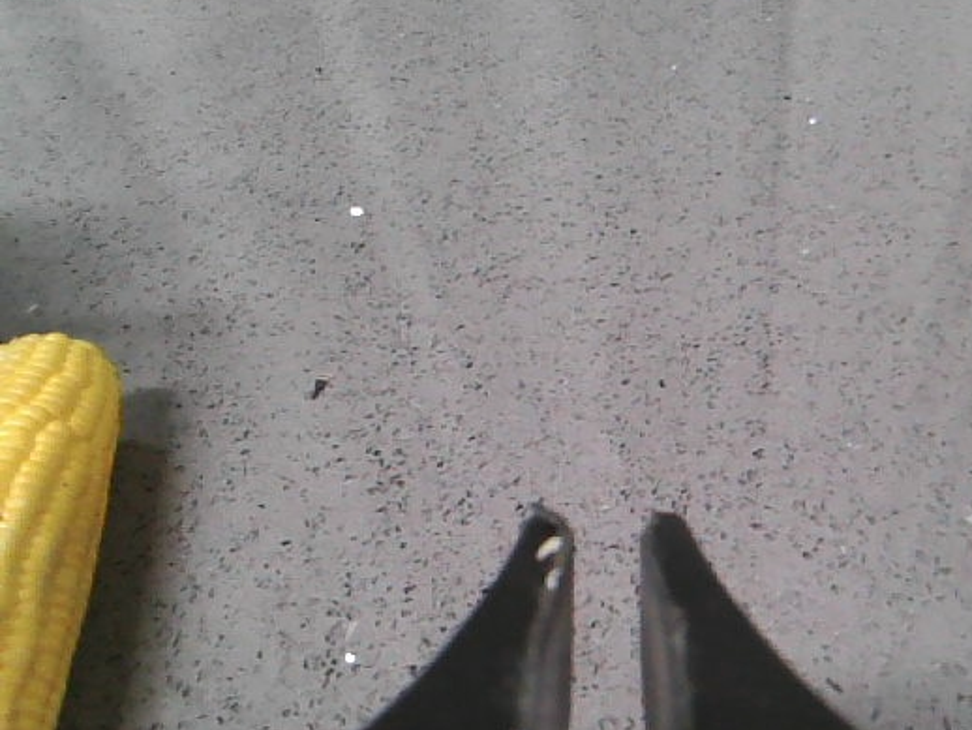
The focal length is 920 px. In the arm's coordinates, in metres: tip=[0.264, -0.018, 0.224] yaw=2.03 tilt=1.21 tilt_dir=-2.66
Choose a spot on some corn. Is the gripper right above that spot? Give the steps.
Corn: pixel (47, 535)
Where the gripper would land: below the picture
Offset right in the picture ≈ -0.137 m
Offset up in the picture ≈ 0.068 m
Picture right, in the arm's axes = (cos(yaw), sin(yaw)) = (cos(2.03), sin(2.03)) = (-0.443, 0.896)
Picture up, in the arm's axes = (-sin(yaw), cos(yaw)) = (-0.896, -0.443)
Move = offset right × picture right + offset up × picture up = -0.137 × (-0.443, 0.896) + 0.068 × (-0.896, -0.443) = (0.000, -0.153) m
Goal = tip + move = (0.264, -0.018) + (0.000, -0.153) = (0.264, -0.171) m
Distance to move = √(0.000² + (-0.153)²) = 0.153 m
Lined up (within 0.02 m)? 0.153 ≥ 0.02, so no
